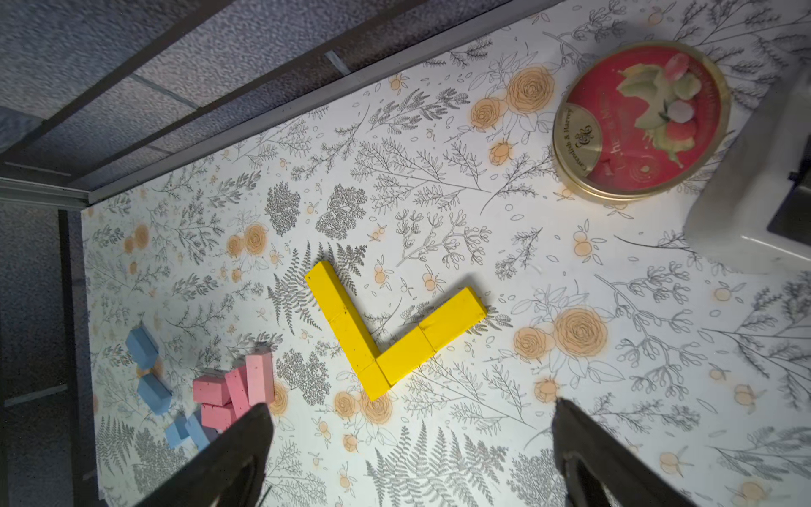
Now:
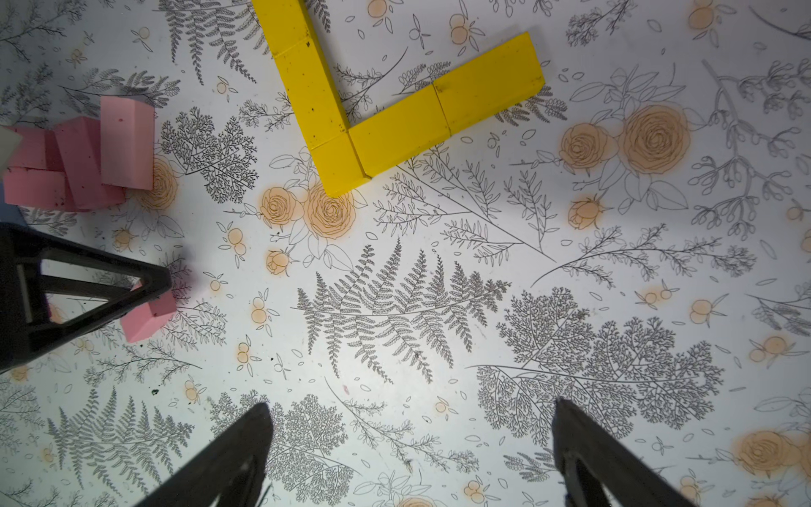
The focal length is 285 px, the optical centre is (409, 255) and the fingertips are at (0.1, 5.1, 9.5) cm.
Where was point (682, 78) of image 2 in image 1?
[584, 288]
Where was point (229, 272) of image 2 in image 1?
[322, 452]
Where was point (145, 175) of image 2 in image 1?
[270, 393]
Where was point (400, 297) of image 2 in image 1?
[432, 463]
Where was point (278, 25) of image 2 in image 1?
[328, 305]
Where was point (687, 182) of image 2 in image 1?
[616, 359]
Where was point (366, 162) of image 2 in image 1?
[390, 377]
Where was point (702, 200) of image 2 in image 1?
[634, 371]
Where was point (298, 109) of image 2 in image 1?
[346, 350]
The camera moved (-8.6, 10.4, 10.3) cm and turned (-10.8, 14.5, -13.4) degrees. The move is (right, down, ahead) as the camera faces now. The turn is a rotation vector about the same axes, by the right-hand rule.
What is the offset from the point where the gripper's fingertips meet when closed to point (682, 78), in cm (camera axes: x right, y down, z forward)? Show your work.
Match in image 1: (584, 288)
Lens distortion: small
With the camera's turn undone = (584, 288) rotated by (10.8, -14.5, 13.4) degrees = (490, 261)
Parallax in x = 490 − 682 = -192 px
Pixels from centre = 490 − 409 = 81 px
Depth = (focal length × move right − pixels from centre × move ahead) / parallax = (285 × (-8.6) − 81 × 10.3) / (-192) = (-2451 − 834.3) / (-192) = -3285.3 / (-192) = 17.1 cm
Right of the camera ≈ 16.5 cm
Down from the camera ≈ -10.0 cm
From the fingertips = (right, down, depth) − fingertips = (16.5, -10.0, 17.1) − (0.1, 5.1, 9.5) = (16.4, -15.1, 7.6) cm
Would the fingertips close on that exact spot? no
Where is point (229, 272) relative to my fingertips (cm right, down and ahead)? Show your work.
Match in image 1: (322, 452)
Lens distortion: small, but non-square pixels can throw off triangulation
Depth ≈ 22.8 cm
Right of the camera = (x − centre x) × depth / focal length = (229 − 409) × 22.8 / 285 = -14.4 cm
Down from the camera = (y − centre y) × depth / focal length = (272 − 255) × 22.8 / 285 = 1.4 cm
From the fingertips = (right, down, depth) − fingertips = (-14.4, 1.4, 22.8) − (0.1, 5.1, 9.5) = (-14.5, -3.7, 13.3) cm
Would the fingertips close on that exact spot? no
